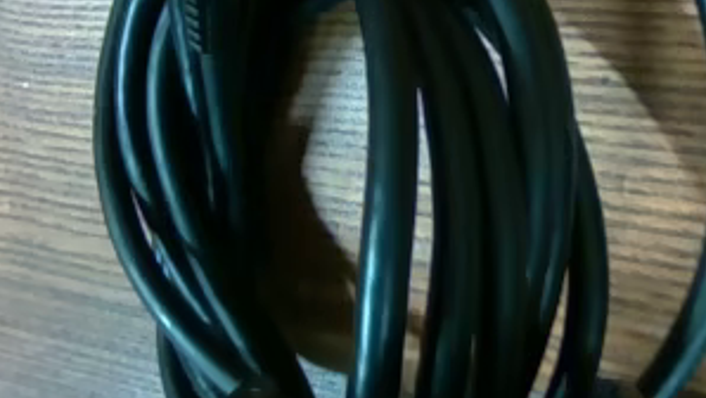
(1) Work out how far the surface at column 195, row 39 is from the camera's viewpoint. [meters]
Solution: 0.125 m.
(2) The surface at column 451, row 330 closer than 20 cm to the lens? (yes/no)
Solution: Yes.
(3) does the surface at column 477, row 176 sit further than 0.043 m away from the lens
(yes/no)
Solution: Yes.
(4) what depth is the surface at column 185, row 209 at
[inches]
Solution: 5.7 in.
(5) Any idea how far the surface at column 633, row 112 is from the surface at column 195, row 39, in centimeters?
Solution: 7.2 cm.
